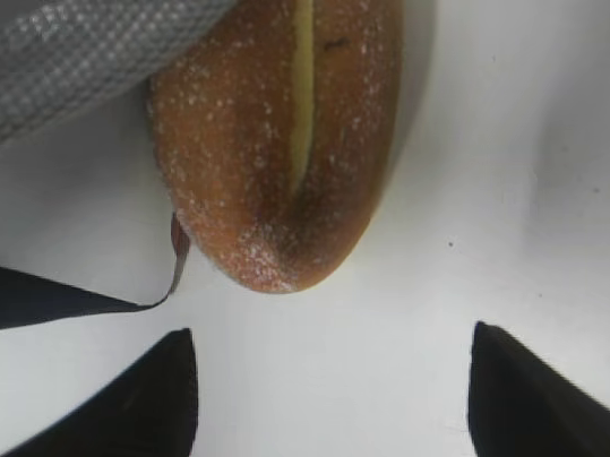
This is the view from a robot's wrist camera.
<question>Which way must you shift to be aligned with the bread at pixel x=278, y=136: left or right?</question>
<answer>left</answer>
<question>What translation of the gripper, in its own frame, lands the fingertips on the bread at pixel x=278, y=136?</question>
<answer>left: 1.2 cm, up: 4.4 cm and forward: 3.1 cm</answer>
